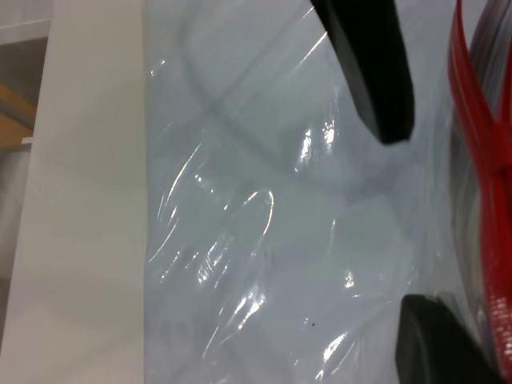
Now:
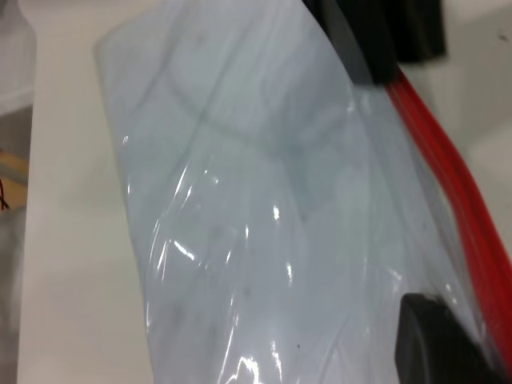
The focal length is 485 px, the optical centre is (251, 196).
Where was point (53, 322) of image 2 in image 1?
[54, 304]
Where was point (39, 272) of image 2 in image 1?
[44, 246]
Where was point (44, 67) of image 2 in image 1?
[73, 16]
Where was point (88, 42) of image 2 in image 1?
out of view
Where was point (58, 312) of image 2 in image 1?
[61, 294]
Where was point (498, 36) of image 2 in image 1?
out of view
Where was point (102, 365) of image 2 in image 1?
[104, 361]
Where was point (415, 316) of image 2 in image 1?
on the gripper
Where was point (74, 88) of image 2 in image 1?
[105, 46]
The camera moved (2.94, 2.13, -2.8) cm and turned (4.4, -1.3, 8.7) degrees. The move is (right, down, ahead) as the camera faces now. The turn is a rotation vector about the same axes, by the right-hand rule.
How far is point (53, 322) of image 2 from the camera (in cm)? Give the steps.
Match in image 1: (54, 304)
Lens distortion: small
With the camera's turn undone = (54, 304) rotated by (-4.4, 1.3, -8.7) degrees = (84, 371)
Shift in y = 371 - 322 = 49 px
Pixels from centre = 371 - 196 = 175 px
Depth = (focal length * move down - pixels from centre * move ahead) / shift = (485 * 2.13 - 175 * (-2.8)) / 49 = (1033.05 - (-490)) / 49 = 1523.05 / 49 = 31.1 cm
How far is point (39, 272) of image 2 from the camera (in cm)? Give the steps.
Match in image 1: (44, 246)
Lens distortion: small
With the camera's turn undone = (44, 246) rotated by (-4.4, 1.3, -8.7) degrees = (67, 313)
Shift in y = 313 - 272 = 41 px
Pixels from centre = 313 - 196 = 117 px
Depth = (focal length * move down - pixels from centre * move ahead) / shift = (485 * 2.13 - 117 * (-2.8)) / 41 = (1033.05 - (-327.6)) / 41 = 1360.65 / 41 = 33.2 cm
